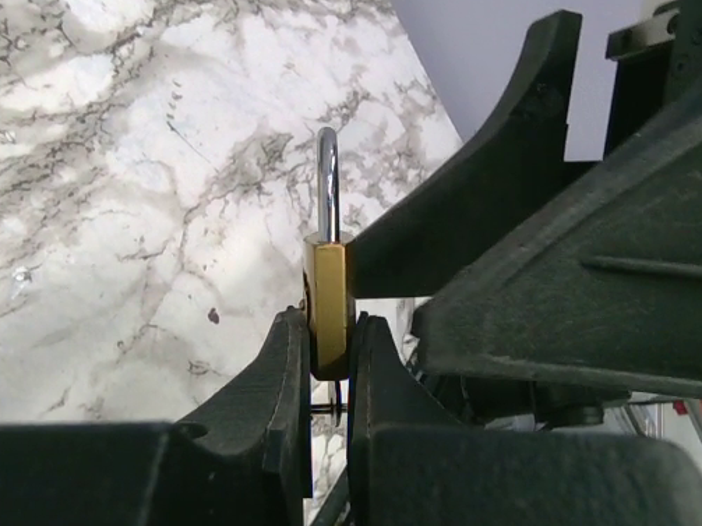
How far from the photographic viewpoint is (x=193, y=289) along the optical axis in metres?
0.321

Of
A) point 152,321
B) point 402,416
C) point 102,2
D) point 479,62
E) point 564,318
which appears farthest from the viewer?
point 479,62

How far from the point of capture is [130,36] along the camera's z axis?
33.7 centimetres

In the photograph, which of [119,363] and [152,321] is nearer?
[119,363]

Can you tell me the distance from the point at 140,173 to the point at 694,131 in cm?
28.7

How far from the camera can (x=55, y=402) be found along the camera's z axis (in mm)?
249

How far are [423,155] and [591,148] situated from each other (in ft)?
0.714

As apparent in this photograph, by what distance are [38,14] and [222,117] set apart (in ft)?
0.395

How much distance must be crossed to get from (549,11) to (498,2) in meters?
0.057

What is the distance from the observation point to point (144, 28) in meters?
0.347

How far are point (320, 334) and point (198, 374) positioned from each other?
0.207 meters

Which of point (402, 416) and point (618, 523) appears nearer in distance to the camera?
point (618, 523)

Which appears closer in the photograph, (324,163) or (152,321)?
(324,163)

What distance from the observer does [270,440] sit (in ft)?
0.221

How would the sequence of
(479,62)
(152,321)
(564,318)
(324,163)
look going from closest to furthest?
1. (564,318)
2. (324,163)
3. (152,321)
4. (479,62)

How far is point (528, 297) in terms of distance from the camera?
9.9 centimetres

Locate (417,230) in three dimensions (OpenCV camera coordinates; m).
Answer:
(0.022, -0.010, 0.178)

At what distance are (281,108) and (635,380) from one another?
0.373 metres

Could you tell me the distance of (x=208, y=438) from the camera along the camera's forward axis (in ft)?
0.226

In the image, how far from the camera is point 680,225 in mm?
101

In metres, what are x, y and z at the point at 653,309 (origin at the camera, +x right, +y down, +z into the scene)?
(0.058, 0.009, 0.103)

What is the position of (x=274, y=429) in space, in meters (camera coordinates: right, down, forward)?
(-0.010, 0.022, 0.073)

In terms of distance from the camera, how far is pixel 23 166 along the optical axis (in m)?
0.267
